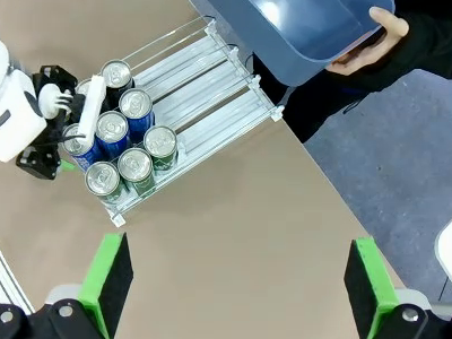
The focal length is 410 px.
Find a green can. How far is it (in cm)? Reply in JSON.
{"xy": [135, 162], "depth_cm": 59.4}
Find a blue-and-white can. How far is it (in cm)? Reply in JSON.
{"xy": [112, 127], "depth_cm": 60.5}
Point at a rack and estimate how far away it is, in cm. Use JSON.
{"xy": [207, 98], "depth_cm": 78.9}
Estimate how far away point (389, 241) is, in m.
1.714
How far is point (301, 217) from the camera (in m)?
0.746
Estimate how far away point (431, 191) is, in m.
1.807
